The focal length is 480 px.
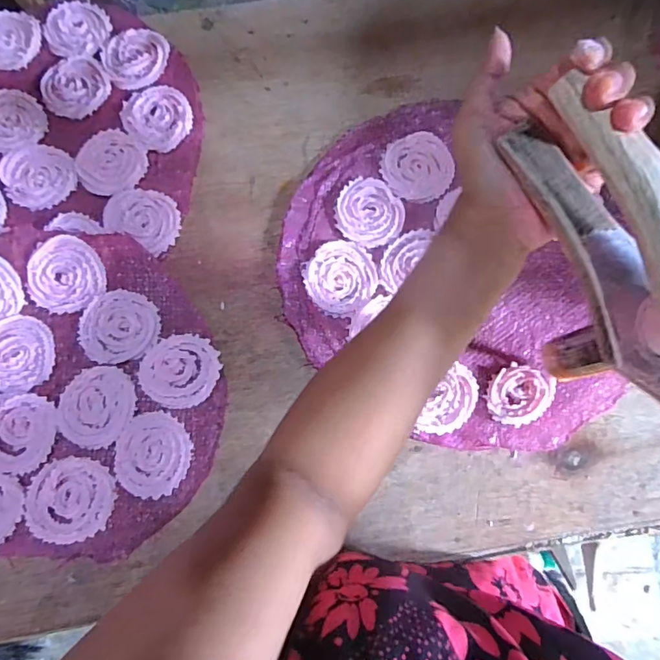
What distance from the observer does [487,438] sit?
437 millimetres

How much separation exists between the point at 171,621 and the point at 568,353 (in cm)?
30.1

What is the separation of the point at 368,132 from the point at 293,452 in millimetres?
384

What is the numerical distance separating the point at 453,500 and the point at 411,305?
8.69 inches

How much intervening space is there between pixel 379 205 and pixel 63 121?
0.356 meters

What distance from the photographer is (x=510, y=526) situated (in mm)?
426

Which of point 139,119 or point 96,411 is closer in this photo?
point 96,411

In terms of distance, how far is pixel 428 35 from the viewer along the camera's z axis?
0.586 metres

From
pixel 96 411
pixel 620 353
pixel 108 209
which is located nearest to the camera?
pixel 620 353

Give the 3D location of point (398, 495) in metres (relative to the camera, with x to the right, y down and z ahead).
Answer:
(0.063, 0.156, 0.437)

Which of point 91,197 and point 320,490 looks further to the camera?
point 91,197

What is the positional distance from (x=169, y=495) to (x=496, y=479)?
304 mm

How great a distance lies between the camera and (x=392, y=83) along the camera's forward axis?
1.885 feet

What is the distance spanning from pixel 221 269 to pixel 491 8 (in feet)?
1.450

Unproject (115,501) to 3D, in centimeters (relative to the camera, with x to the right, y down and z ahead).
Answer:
(-19.7, 16.0, 43.0)

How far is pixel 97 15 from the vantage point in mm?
587

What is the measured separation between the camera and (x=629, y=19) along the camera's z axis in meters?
0.595

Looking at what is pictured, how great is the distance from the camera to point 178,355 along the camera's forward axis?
1.534 feet

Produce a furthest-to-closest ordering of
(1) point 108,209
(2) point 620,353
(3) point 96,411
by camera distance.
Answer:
(1) point 108,209 → (3) point 96,411 → (2) point 620,353

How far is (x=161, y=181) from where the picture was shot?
525 mm

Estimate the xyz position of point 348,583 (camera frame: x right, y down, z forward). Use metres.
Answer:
(0.011, 0.150, 0.270)

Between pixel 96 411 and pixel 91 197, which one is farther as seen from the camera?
pixel 91 197

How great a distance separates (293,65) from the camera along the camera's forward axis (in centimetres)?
57.5
